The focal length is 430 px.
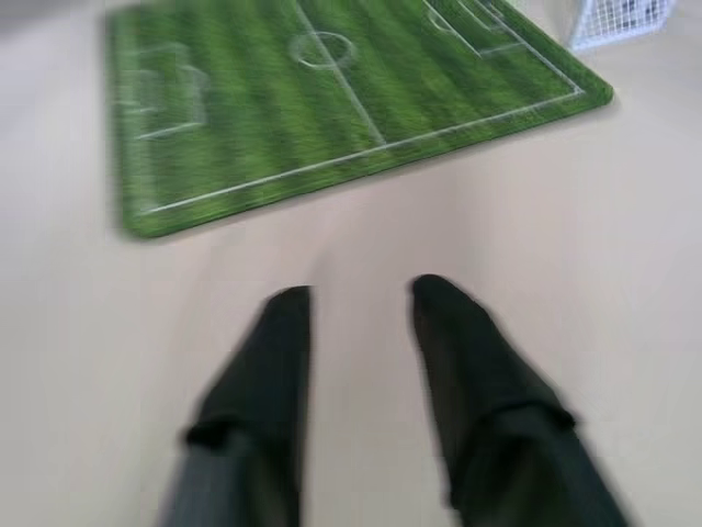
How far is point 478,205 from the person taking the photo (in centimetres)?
16.9

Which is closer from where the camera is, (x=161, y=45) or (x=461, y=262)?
(x=461, y=262)

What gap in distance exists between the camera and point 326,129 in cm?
19.2

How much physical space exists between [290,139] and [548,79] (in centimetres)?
12.8

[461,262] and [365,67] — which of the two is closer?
[461,262]

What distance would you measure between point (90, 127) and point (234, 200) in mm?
98

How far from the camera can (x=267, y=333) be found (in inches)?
2.90

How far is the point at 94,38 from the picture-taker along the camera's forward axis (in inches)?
10.17

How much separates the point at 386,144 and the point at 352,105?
29mm

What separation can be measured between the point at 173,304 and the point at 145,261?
0.023 meters

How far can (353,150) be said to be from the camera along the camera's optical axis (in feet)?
0.602

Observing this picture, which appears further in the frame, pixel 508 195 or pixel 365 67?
pixel 365 67

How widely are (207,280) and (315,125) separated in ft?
0.281

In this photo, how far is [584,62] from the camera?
0.212 m

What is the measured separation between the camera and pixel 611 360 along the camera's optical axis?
13.0 cm

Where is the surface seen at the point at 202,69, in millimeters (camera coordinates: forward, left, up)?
(228, 76, 103)

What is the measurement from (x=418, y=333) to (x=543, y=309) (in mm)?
68

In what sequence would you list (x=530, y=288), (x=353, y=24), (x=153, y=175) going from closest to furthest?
(x=530, y=288), (x=153, y=175), (x=353, y=24)

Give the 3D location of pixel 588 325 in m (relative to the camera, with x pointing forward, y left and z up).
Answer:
(0.137, -0.077, -0.020)

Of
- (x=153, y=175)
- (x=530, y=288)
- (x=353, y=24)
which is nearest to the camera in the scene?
(x=530, y=288)

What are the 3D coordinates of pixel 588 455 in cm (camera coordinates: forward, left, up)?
(5.7, -3.3, -2.6)

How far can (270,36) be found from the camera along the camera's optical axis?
0.242 m

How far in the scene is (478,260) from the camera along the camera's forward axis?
0.153 m
